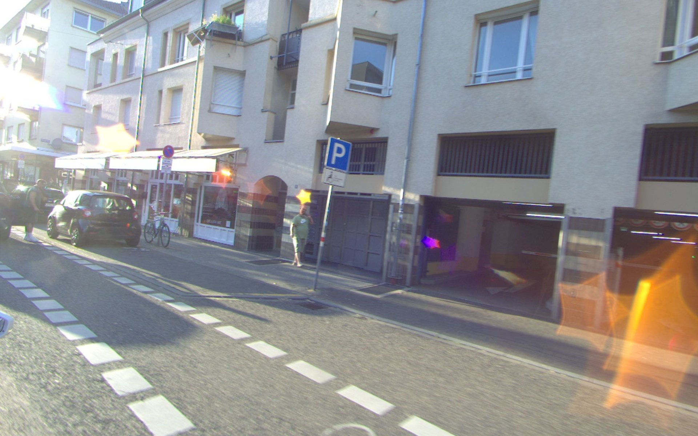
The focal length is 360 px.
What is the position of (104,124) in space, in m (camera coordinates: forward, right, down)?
(21.11, -14.49, -5.83)

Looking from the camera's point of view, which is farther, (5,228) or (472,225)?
(472,225)

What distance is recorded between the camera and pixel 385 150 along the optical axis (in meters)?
11.4

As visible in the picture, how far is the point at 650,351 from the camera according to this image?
19.0ft

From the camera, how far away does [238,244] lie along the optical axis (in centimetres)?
1327

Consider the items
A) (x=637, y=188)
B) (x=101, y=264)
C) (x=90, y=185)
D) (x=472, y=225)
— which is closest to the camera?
(x=637, y=188)

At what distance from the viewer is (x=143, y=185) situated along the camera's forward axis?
18221mm

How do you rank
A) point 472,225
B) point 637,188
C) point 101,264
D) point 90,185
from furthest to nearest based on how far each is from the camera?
point 90,185 → point 472,225 → point 101,264 → point 637,188

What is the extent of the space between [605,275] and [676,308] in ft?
18.4

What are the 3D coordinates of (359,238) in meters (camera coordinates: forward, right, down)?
(11.90, 0.29, 0.36)

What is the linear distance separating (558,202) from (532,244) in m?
11.9

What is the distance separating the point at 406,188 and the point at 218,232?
868cm

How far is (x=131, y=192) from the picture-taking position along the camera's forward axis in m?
18.3

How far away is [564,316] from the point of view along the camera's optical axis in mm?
7145

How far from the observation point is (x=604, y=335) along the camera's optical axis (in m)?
6.40

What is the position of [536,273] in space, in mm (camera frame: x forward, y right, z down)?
(15958, 8274, 1932)

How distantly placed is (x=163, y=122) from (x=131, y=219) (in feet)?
26.3

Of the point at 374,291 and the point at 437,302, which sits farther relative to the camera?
the point at 374,291

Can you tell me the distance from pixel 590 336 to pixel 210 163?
11.6 metres

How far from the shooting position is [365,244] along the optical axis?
1174 centimetres

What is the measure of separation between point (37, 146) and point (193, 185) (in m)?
23.5

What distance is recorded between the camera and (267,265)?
10314 mm

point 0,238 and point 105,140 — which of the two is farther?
point 105,140
